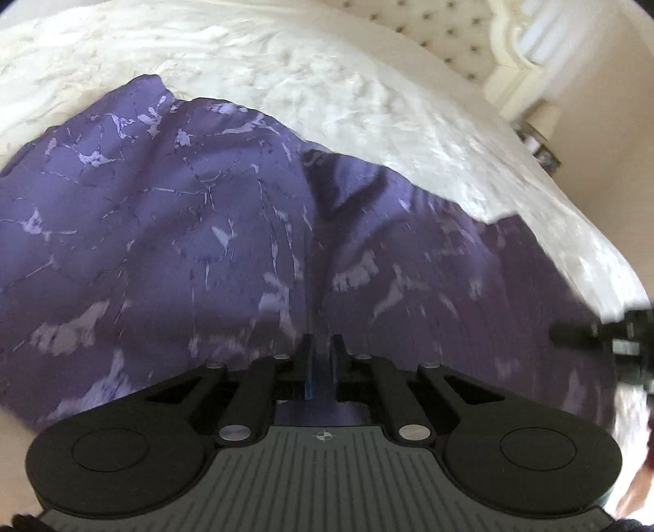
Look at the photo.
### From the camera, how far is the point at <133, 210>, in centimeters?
15.2

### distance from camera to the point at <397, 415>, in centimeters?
6.7

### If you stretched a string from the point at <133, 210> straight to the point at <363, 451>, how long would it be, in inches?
6.8

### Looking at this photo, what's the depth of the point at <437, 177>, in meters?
0.401

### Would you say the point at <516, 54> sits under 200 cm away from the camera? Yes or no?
yes

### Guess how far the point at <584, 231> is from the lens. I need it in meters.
0.493

